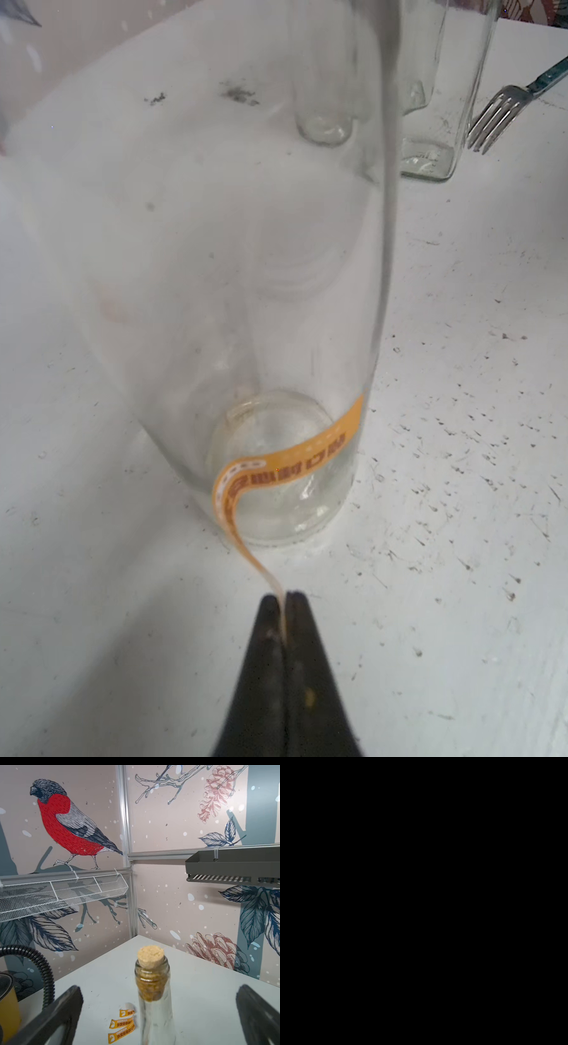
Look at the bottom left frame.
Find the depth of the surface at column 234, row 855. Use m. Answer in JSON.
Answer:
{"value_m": 0.469}
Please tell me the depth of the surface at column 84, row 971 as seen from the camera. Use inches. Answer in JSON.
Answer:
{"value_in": 25.9}
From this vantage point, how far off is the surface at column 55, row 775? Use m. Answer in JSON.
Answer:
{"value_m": 0.600}
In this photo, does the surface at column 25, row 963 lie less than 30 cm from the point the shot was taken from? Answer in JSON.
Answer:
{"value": false}
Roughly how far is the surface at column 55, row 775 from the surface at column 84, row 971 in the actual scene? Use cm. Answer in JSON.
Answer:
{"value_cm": 68.3}
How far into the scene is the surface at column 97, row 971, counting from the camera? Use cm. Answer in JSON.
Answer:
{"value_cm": 64.8}
